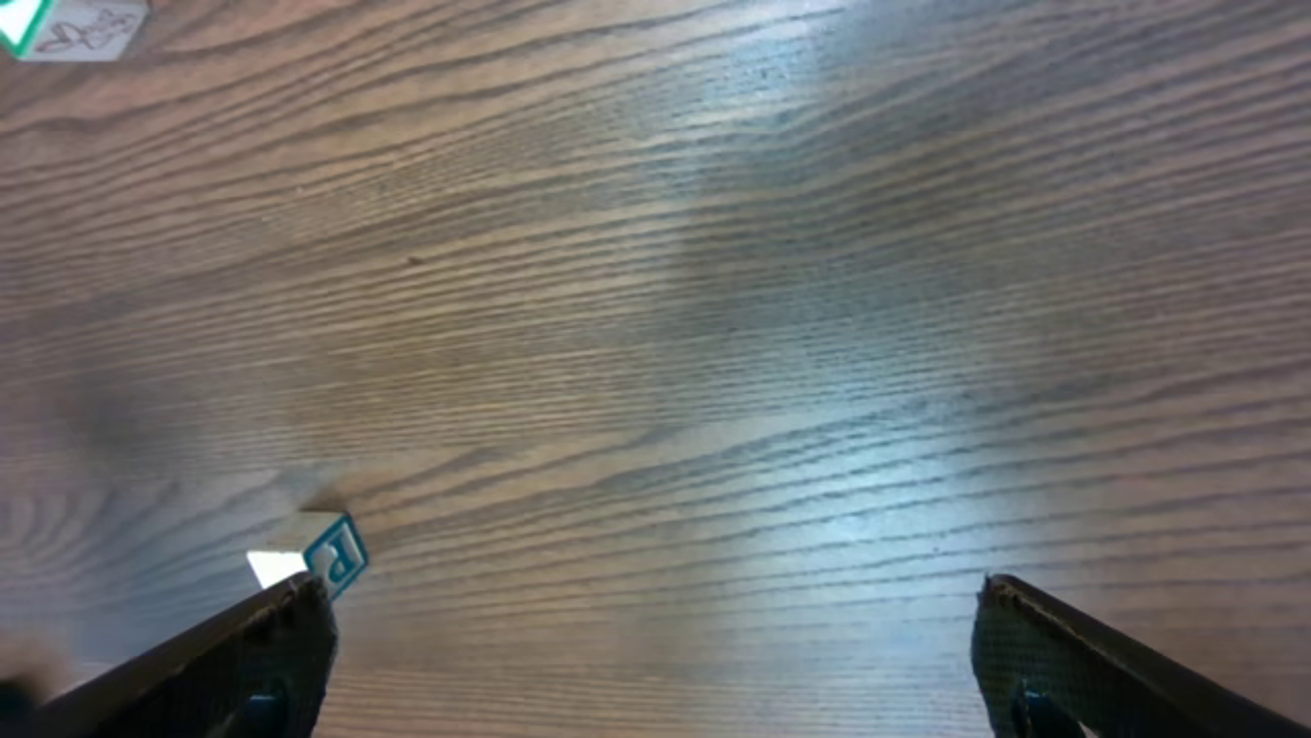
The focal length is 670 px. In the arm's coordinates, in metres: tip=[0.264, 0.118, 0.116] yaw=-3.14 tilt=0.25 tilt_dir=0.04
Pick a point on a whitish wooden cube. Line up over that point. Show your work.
Whitish wooden cube: at (316, 544)
Spot straight below the gripper: (753, 311)
Offset right in the image ≈ -0.172 m
Offset up in the image ≈ -0.113 m
Image right, in the arm's axes = (cos(yaw), sin(yaw)) = (cos(-3.14), sin(-3.14)) = (-1.000, -0.002)
Image up, in the arm's axes = (-sin(yaw), cos(yaw)) = (0.002, -1.000)
Move = offset right * image right + offset up * image up = -0.172 * (-1.000, -0.002) + (-0.113) * (0.002, -1.000) = (0.172, 0.113) m
Goal = tip + move = (0.264, 0.118) + (0.172, 0.113) = (0.436, 0.231) m
Distance to move = sqrt(0.172^2 + 0.113^2) = 0.206 m
Lined up already (within 0.02 m)? 0.206 >= 0.02, so no
